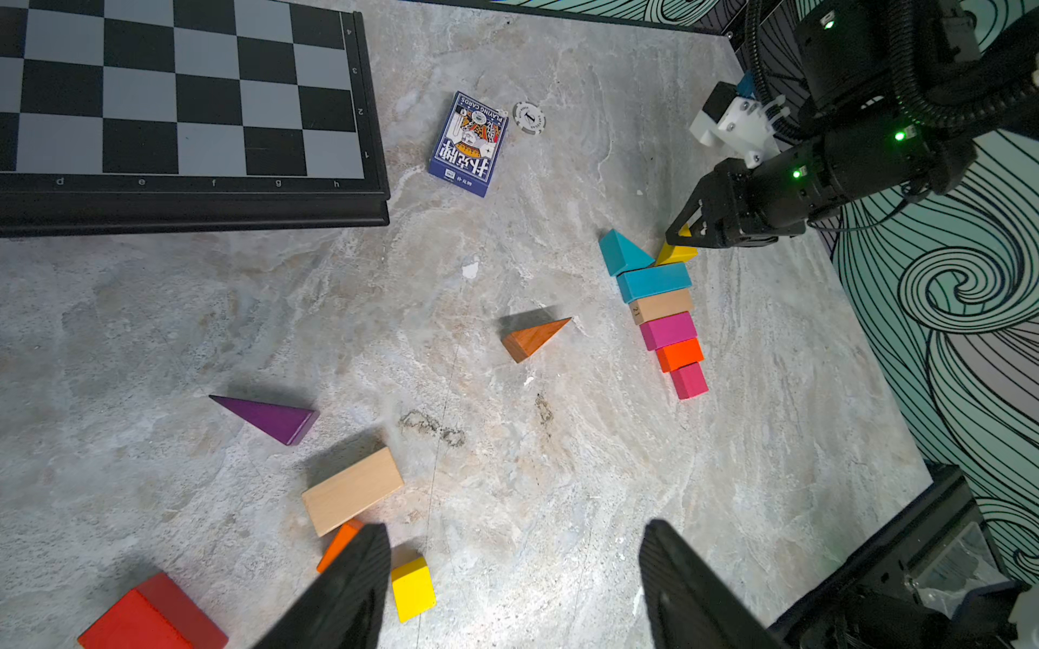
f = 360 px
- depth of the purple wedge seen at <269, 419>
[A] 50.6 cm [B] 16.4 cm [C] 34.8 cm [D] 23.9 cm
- [D] 23.9 cm
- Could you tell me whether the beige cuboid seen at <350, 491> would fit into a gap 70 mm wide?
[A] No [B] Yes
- [B] Yes
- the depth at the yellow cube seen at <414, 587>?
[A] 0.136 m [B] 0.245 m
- [B] 0.245 m
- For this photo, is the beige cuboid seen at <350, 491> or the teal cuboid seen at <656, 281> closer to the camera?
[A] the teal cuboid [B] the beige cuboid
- [B] the beige cuboid
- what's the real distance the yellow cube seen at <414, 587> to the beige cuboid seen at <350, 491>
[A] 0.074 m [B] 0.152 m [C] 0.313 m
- [A] 0.074 m
